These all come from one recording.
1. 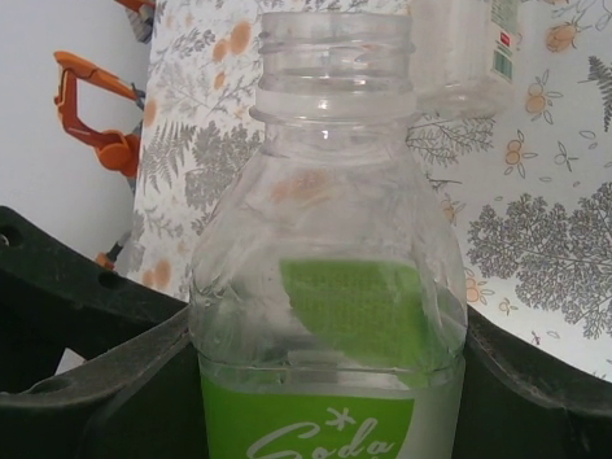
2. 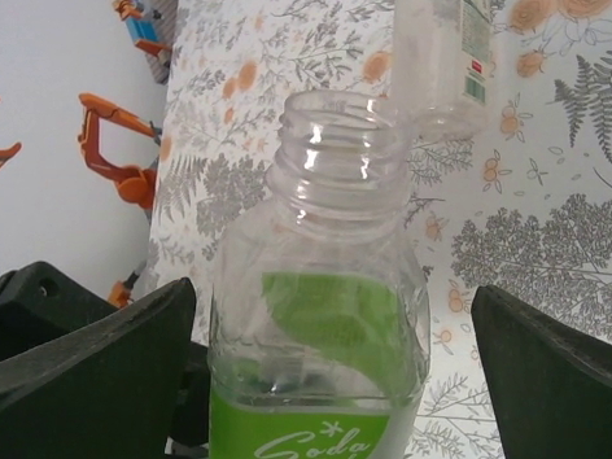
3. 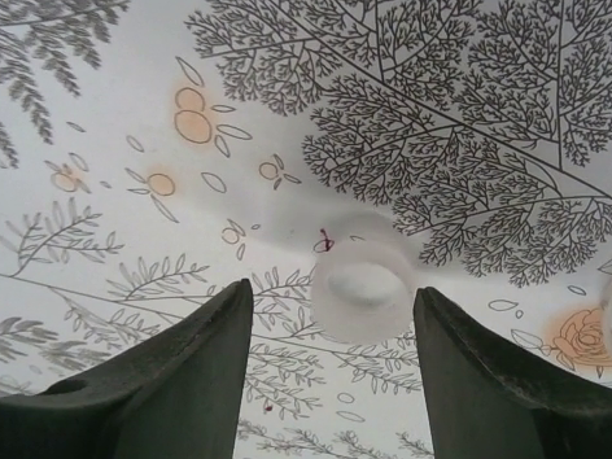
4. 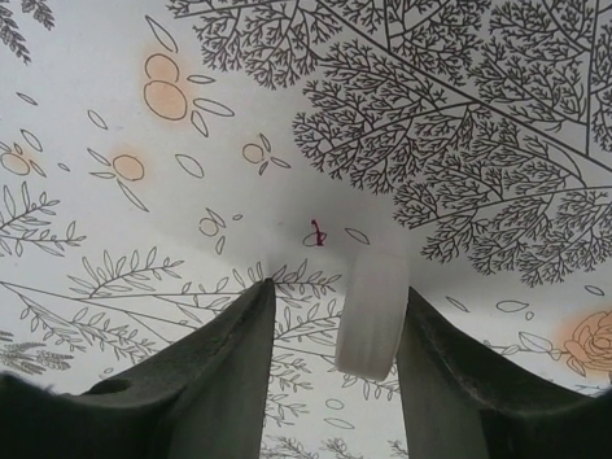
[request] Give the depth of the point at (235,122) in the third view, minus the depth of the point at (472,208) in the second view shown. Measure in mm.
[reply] -220 millimeters.
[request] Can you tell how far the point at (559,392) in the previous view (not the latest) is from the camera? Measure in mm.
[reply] 69 millimeters.
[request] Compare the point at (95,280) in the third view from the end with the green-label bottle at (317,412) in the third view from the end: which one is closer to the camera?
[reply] The green-label bottle at (317,412) in the third view from the end.
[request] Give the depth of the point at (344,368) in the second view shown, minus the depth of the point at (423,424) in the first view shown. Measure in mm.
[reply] 24 millimeters.
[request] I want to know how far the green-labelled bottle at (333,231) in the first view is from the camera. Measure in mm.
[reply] 103 millimeters.
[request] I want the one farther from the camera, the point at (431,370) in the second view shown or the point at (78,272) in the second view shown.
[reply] The point at (78,272) in the second view shown.
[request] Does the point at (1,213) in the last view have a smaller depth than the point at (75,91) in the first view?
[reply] Yes.
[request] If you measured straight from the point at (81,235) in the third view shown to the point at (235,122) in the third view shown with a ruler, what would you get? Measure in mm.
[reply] 76 millimeters.
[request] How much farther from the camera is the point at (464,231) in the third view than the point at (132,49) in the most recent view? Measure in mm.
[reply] 25 millimeters.
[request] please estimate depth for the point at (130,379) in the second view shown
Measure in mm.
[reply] 107 millimeters.
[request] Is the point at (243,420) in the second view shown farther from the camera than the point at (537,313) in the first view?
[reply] No.
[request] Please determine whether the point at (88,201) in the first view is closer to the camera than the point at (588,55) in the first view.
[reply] No.
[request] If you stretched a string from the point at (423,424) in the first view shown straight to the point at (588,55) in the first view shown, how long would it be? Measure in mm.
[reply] 293 millimeters.
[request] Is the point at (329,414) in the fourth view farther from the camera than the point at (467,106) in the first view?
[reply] No.
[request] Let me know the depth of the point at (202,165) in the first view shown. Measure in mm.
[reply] 620 millimeters.
